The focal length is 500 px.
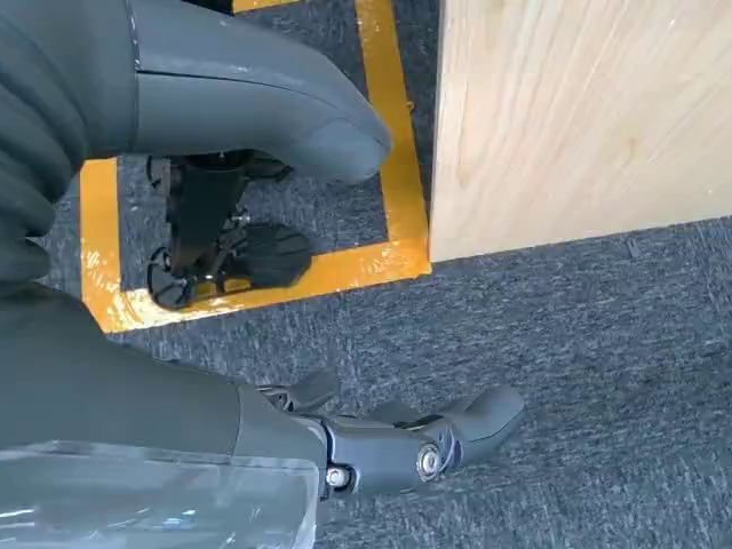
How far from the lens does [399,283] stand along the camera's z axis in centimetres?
73.5

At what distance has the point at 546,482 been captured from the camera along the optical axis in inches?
25.38

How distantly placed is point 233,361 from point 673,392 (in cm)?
62.1

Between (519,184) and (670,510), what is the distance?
47.8 centimetres

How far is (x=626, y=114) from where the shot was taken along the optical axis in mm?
402

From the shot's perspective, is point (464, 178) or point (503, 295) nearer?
point (464, 178)

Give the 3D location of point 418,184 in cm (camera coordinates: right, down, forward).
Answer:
(8.2, -14.0, 76.9)

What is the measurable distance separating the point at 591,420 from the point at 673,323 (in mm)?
181

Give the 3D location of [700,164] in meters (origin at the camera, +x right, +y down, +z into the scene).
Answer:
(0.361, -0.119, 0.513)

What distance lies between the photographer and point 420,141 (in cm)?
78.6

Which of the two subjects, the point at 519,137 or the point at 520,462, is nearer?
the point at 519,137

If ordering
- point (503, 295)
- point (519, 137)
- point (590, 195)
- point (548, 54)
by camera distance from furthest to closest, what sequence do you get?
1. point (503, 295)
2. point (590, 195)
3. point (519, 137)
4. point (548, 54)

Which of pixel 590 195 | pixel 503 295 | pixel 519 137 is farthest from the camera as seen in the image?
pixel 503 295

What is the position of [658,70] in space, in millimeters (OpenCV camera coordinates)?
(213, -149, 349)

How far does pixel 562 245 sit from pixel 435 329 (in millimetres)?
226

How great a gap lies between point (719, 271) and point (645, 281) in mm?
107

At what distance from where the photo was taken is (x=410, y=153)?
0.78m

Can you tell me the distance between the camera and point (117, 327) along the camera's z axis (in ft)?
2.55

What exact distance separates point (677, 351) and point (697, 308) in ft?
0.23

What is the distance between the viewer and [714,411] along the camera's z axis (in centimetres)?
63.8

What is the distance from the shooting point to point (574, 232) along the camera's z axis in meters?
0.69

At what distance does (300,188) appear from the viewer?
31.08 inches

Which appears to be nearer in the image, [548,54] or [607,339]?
[548,54]
